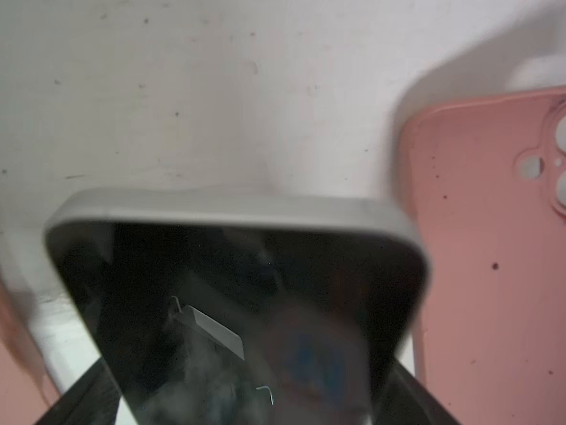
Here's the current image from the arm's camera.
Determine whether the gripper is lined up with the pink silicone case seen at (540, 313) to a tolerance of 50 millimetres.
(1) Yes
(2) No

2

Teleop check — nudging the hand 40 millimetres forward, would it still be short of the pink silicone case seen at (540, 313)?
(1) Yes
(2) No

2

